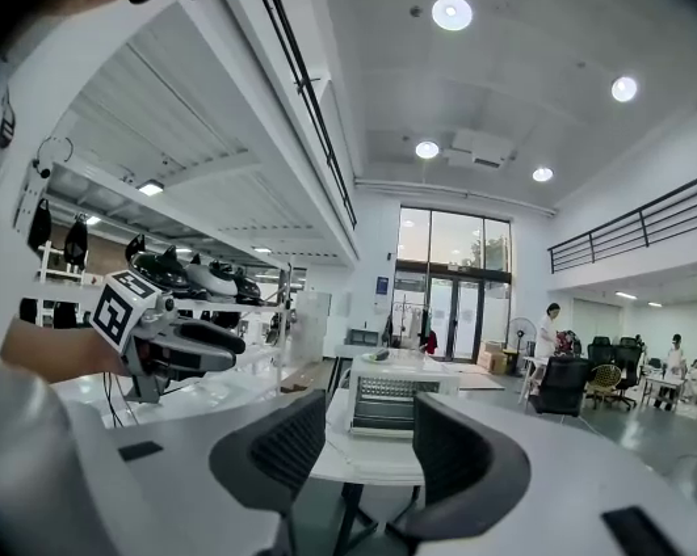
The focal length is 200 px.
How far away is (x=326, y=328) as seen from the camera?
4860mm

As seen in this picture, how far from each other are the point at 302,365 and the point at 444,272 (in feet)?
14.413

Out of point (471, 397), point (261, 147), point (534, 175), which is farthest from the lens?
point (534, 175)

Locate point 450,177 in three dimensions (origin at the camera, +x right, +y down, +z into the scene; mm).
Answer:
(2885, -2972, 5008)

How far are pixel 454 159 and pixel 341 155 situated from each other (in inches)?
111.44

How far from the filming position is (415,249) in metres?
5.352

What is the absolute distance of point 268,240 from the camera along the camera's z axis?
3983mm

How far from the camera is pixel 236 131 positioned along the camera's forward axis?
3.987ft

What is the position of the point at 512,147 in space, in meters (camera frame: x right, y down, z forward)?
(3.628, -3.107, 3.245)

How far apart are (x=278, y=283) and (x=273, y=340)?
1.718 metres

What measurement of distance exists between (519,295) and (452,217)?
118.75 inches

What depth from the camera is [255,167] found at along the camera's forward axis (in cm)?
168.7

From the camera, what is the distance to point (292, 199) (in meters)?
2.396

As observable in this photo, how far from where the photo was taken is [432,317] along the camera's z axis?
4.999 meters

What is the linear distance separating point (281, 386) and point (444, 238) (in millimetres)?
5412

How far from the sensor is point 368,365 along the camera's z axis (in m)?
0.730

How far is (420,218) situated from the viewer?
5.510 metres

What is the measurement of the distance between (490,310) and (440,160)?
4423 mm

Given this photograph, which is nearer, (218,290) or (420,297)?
(218,290)

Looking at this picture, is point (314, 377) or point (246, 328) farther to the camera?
point (246, 328)

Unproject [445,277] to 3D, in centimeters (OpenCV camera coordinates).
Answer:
(269.0, -4.8, 510.7)

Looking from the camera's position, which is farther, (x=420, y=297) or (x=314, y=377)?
(x=420, y=297)

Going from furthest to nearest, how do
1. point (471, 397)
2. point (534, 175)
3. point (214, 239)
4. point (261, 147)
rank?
point (534, 175), point (471, 397), point (261, 147), point (214, 239)
